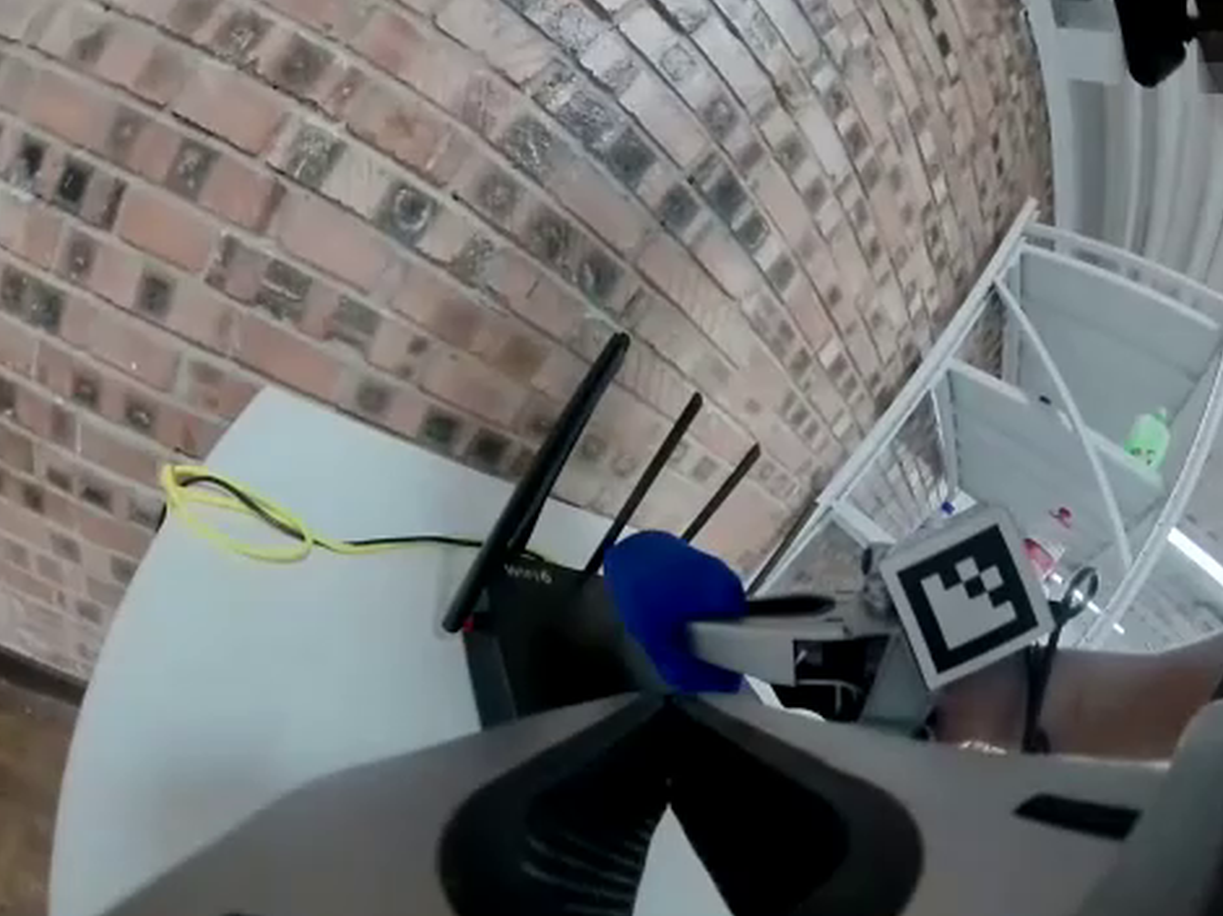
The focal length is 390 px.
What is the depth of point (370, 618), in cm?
21.0
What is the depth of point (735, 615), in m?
0.243
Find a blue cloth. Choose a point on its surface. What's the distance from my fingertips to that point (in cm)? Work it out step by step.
Where the fingertips would meet: pixel (692, 672), depth: about 11.0 cm
Blue cloth: pixel (662, 581), depth: about 24.7 cm
Forward = object depth - fingertip depth = 24.7 - 11.0 = 13.7 cm
Right of the fingertips: about -1.0 cm
Down from the fingertips: about 0.4 cm
Distance = sqrt(forward^2 + right^2 + down^2) = sqrt(13.7^2 + (-1.0)^2 + 0.4^2) = 13.7 cm
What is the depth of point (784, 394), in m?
0.682
